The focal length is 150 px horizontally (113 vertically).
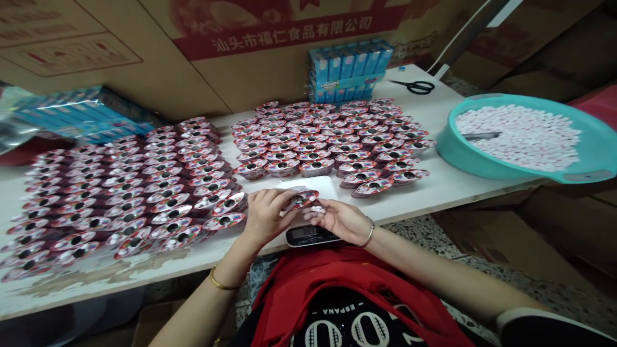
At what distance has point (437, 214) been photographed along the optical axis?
3.017 feet

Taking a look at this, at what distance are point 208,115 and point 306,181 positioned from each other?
526mm

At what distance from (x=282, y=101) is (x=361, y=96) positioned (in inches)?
11.19

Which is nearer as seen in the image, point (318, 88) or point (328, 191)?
point (328, 191)

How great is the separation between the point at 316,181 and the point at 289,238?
184 mm

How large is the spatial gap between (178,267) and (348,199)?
0.452 metres

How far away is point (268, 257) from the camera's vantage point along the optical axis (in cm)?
39.6

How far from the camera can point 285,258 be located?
384mm

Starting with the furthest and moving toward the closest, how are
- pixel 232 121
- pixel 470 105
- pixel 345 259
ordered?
1. pixel 232 121
2. pixel 470 105
3. pixel 345 259

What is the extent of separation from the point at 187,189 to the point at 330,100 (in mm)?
561

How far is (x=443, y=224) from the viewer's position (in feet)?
3.021

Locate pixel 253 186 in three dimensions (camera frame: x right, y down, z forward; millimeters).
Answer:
(-150, 47, 427)

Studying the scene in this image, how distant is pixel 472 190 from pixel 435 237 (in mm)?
797

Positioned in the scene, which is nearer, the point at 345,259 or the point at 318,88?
the point at 345,259

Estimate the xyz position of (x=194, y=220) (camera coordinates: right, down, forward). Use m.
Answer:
(-0.255, 0.143, 0.345)

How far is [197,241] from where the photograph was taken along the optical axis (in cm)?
34.1

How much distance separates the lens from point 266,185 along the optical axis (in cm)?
42.0

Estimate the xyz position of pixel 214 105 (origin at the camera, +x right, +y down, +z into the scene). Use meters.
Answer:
(-0.320, -0.314, 0.522)

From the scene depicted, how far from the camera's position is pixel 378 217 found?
362 mm

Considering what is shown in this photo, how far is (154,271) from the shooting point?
35.0cm

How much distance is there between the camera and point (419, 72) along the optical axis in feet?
2.015

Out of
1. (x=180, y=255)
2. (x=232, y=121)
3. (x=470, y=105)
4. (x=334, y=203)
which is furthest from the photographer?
(x=232, y=121)

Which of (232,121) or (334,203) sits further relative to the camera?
(232,121)
